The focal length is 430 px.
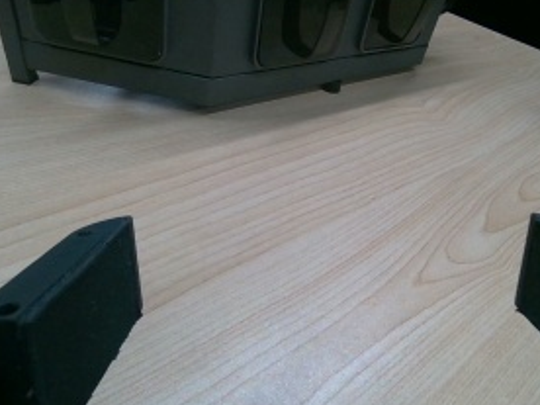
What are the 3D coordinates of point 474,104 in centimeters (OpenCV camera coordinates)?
(19.3, -9.2, 39.4)

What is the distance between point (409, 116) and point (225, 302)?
247 millimetres

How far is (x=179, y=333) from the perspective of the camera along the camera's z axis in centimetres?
16.6

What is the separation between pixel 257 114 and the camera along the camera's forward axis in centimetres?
31.4

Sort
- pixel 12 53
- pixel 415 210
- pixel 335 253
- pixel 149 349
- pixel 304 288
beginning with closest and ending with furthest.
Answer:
pixel 149 349, pixel 304 288, pixel 335 253, pixel 415 210, pixel 12 53

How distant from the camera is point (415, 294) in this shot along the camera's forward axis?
199 millimetres

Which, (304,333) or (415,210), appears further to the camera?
(415,210)

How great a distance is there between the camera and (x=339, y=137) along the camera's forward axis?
0.307 metres

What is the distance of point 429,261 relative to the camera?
0.717 feet

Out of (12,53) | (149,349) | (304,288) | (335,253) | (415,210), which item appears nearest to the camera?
(149,349)

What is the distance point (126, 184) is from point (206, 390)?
0.403ft

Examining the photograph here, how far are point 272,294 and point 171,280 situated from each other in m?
0.045

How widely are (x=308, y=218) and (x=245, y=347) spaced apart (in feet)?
0.286

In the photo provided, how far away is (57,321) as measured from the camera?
0.217 ft

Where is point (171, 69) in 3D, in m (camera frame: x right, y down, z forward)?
(-0.064, -0.086, 0.279)

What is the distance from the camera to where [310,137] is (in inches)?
11.82

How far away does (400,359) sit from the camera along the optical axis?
171 mm

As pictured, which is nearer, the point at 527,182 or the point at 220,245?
the point at 220,245

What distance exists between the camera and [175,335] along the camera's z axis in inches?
6.50

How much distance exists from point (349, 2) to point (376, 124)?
3.59 inches

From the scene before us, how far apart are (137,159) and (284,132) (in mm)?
104

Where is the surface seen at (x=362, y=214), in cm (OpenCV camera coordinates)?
(5.3, 0.7, 24.2)

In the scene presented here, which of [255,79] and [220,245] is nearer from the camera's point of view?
[220,245]
